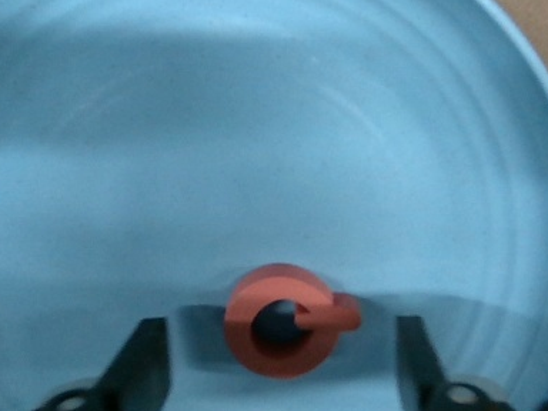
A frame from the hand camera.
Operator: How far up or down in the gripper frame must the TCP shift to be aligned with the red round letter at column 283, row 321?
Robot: Up: 0.7 cm
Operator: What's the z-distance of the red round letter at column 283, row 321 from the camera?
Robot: 15.9 cm
